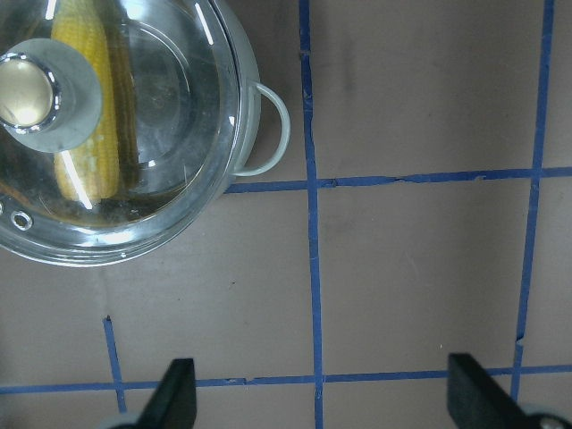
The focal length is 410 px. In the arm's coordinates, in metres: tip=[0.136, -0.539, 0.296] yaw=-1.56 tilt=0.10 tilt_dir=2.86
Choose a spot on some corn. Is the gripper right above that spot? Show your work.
Corn: at (78, 27)
Going straight down, the gripper lands at: (307, 218)
Offset right in the image ~ -0.184 m
Offset up in the image ~ 0.177 m
Image right, in the arm's axes = (cos(yaw), sin(yaw)) = (cos(-1.56), sin(-1.56)) = (0.011, -1.000)
Image up, in the arm's axes = (-sin(yaw), cos(yaw)) = (1.000, 0.011)
Move = offset right * image right + offset up * image up = -0.184 * (0.011, -1.000) + 0.177 * (1.000, 0.011) = (0.175, 0.186) m
Target = tip + move = (0.136, -0.539) + (0.175, 0.186) = (0.311, -0.353) m
Distance to move = sqrt(0.175**2 + 0.186**2) = 0.255 m
Lined up (within 0.02 m)? 0.255 >= 0.02, so no
